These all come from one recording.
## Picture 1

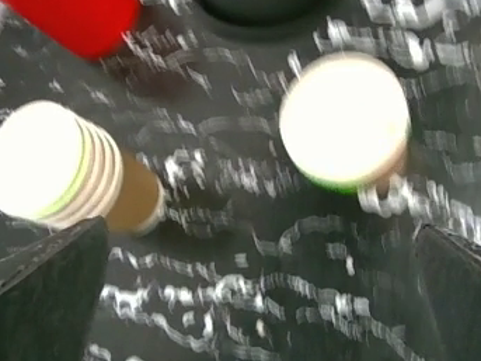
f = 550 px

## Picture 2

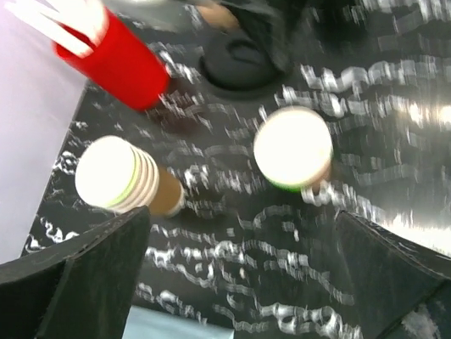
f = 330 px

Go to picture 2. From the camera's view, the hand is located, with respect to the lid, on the right.
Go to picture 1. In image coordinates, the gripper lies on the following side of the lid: right.
